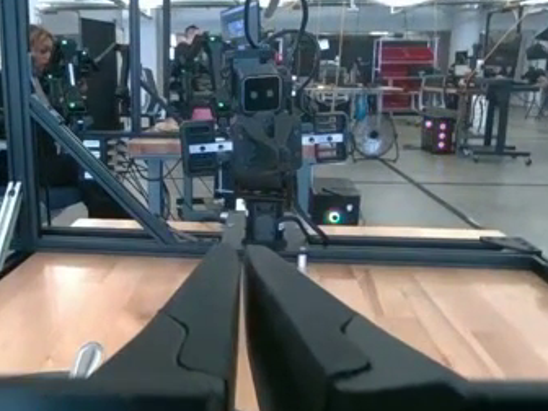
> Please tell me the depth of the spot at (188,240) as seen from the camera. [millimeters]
805 millimeters
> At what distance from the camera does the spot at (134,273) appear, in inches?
28.9 inches
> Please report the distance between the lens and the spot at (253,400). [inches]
18.2 inches
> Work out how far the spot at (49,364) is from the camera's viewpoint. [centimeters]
49.3 centimeters
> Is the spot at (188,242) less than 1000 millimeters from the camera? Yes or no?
yes
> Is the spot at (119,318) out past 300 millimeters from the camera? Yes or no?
yes
